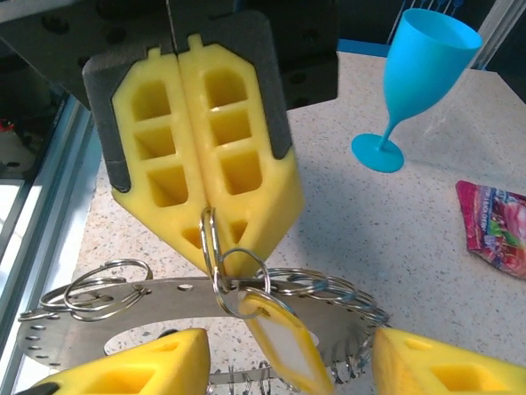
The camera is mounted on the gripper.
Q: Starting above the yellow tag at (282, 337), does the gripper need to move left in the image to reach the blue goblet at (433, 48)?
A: No
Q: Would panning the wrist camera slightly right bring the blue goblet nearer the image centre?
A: Yes
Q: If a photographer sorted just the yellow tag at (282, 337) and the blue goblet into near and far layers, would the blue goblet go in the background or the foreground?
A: The background
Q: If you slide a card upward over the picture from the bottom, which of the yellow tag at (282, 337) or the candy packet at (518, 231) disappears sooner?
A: The yellow tag
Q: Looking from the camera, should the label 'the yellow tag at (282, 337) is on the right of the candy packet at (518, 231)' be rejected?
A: Yes
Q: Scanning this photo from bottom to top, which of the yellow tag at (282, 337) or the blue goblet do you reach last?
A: The blue goblet
